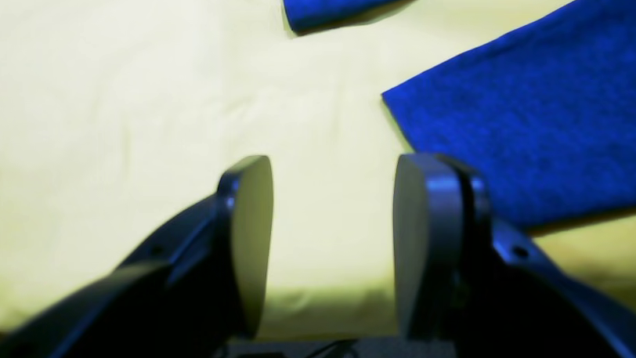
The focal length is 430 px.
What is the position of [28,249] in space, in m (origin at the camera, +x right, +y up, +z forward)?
(-0.134, -0.033, 0.206)

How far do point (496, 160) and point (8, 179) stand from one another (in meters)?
0.24

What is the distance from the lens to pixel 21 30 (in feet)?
0.93

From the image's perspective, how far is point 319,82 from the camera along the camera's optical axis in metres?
0.22

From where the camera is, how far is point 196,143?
0.22 metres

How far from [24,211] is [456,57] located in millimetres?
219

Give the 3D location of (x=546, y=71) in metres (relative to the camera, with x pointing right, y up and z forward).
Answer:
(0.102, 0.048, 0.186)

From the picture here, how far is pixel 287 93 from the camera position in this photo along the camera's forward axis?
0.22 metres

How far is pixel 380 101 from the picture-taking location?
205 millimetres

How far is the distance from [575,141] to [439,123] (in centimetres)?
5.6

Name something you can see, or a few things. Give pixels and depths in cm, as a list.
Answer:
- sleeve cuff (609, 86): 17.6 cm

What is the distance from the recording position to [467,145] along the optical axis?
180 millimetres

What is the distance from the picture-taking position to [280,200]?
7.67 inches

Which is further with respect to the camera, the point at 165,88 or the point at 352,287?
the point at 165,88

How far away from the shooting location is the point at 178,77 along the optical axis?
9.36 inches

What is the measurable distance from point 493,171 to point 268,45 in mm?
135
